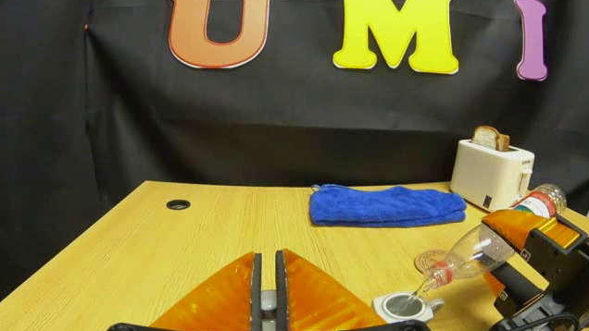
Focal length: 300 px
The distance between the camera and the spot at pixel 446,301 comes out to 0.33 meters.
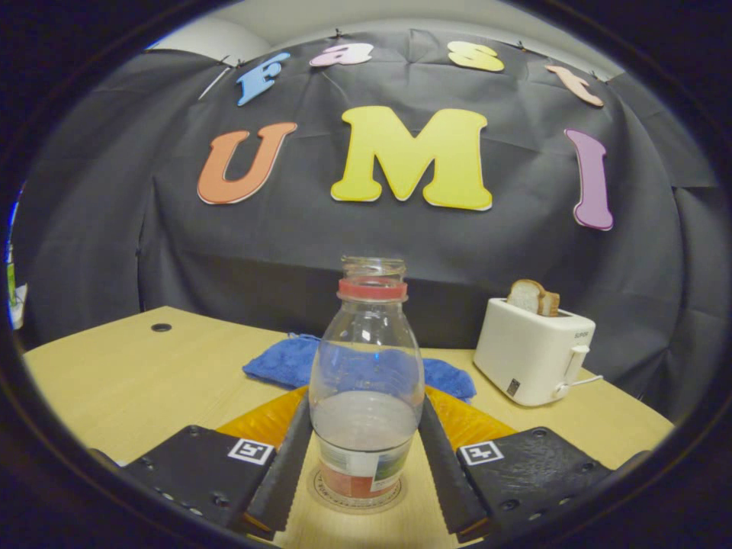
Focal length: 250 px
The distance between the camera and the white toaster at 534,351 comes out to 0.29 meters.
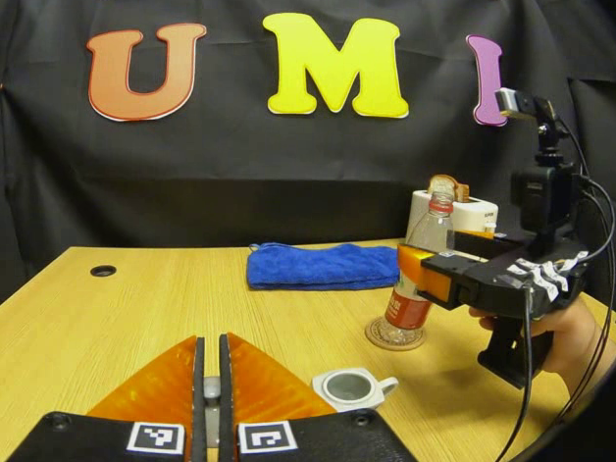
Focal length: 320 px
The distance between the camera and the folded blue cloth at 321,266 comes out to 0.58 meters.
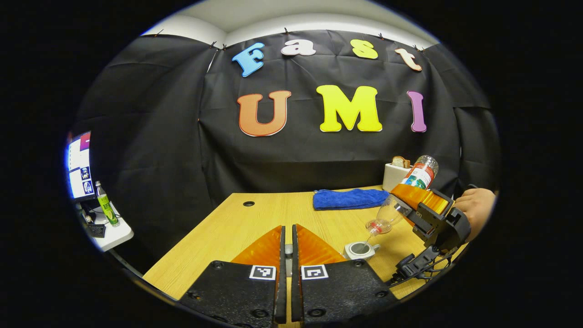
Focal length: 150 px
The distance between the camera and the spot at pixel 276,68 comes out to 0.69 meters.
